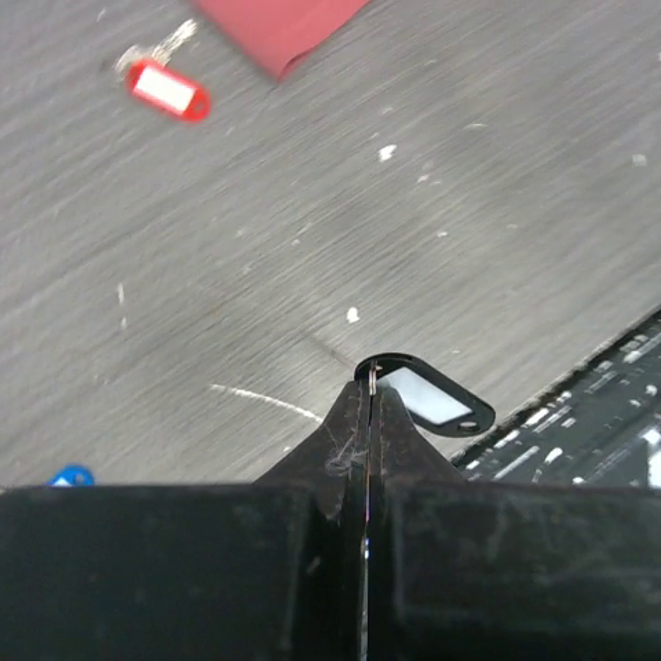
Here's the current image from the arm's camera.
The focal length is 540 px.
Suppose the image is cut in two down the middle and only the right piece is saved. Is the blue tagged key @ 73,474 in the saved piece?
no
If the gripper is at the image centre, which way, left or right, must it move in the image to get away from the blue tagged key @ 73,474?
right
